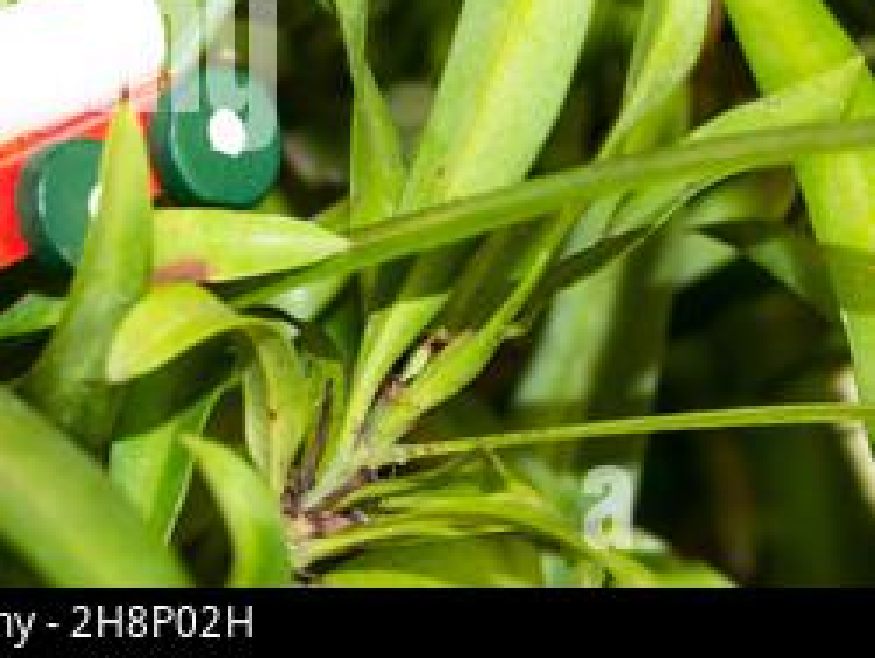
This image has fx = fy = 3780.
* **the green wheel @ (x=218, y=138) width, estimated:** 0.5 in.
